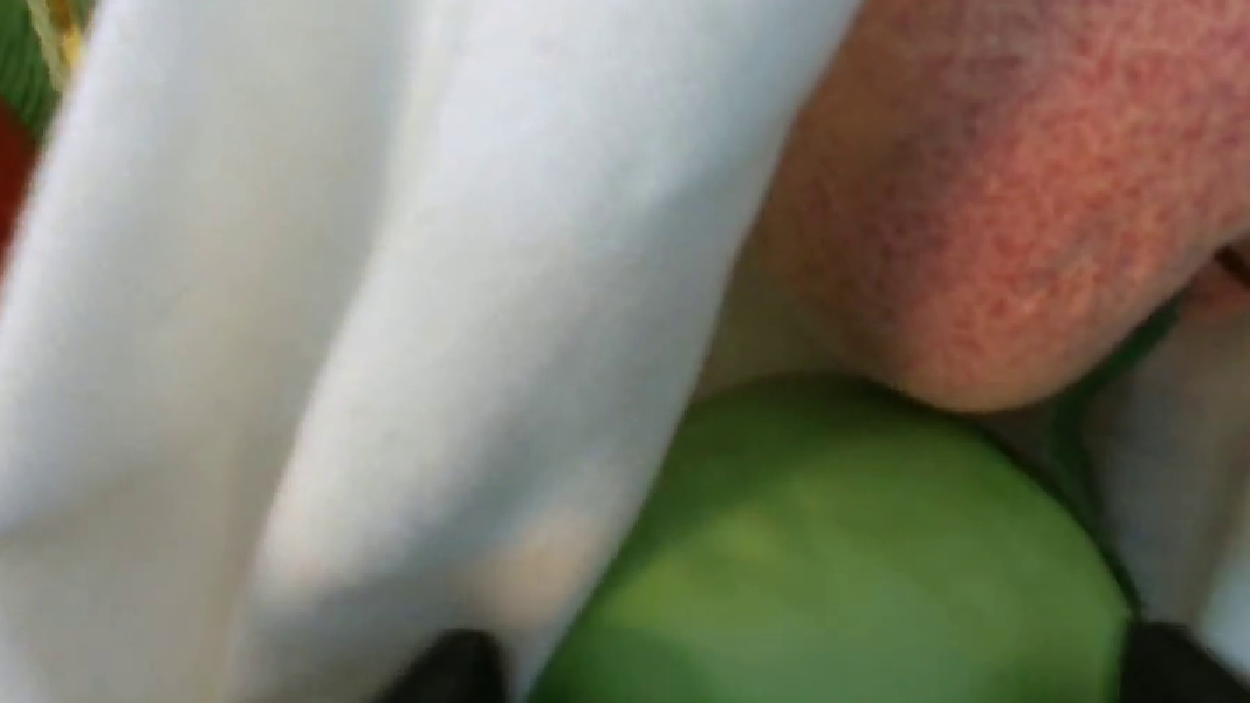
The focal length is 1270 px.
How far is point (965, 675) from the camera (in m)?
0.106
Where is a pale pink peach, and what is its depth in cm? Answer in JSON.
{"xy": [1102, 120], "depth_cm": 10.0}
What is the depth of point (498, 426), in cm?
8.7
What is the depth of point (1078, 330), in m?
0.108
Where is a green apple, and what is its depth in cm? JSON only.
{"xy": [821, 594], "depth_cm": 10.6}
